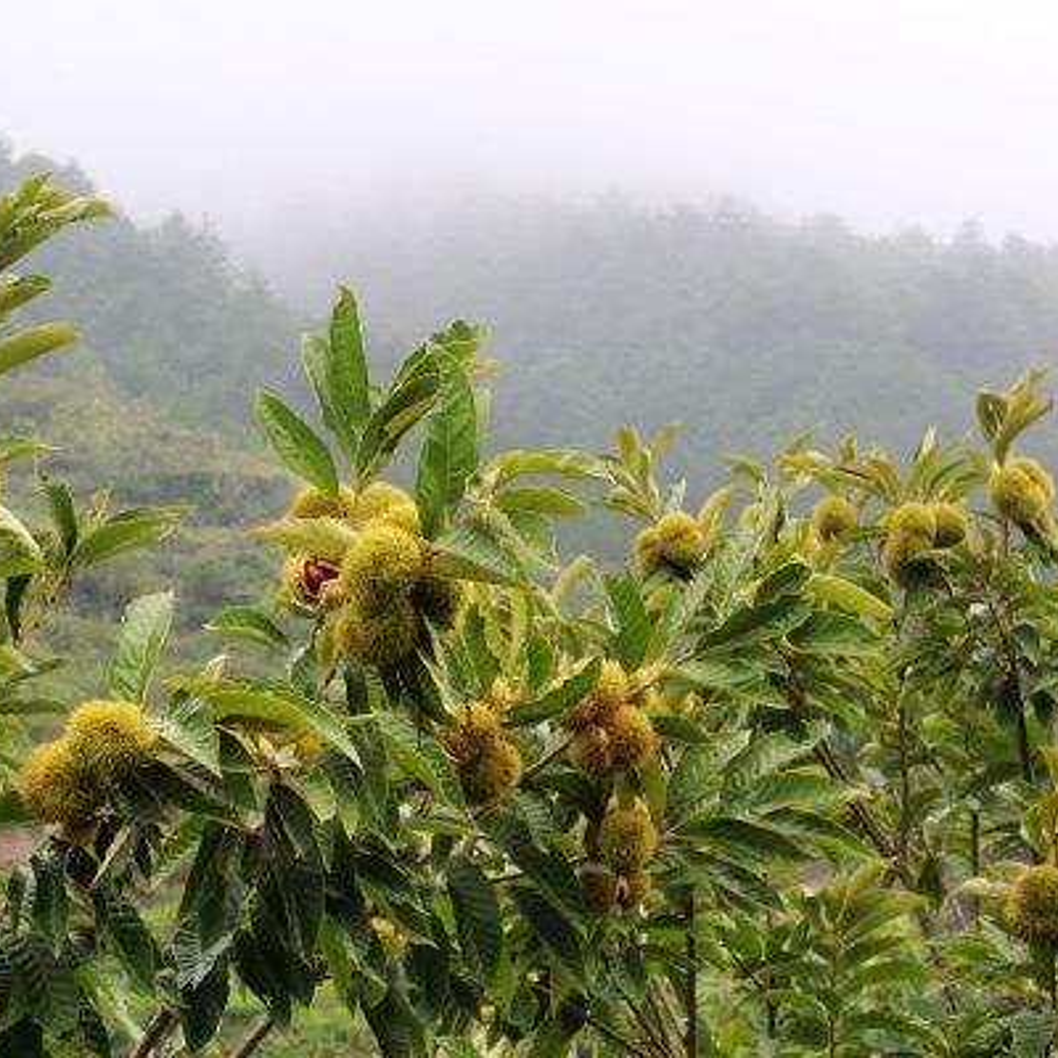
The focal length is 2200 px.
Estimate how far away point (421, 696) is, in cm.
158.0
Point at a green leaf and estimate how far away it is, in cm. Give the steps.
Location: (448, 450)
Edges: (432, 538), (461, 371)
Apparent span = sqrt((461 - 432)^2 + (538 - 371)^2) = 169 px
True span: about 11.8 cm
Distance from the camera = focal length * true span / apparent span = 2200 * 11.8 / 169 = 153.6 cm
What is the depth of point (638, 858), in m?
1.84
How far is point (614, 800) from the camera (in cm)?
186.8
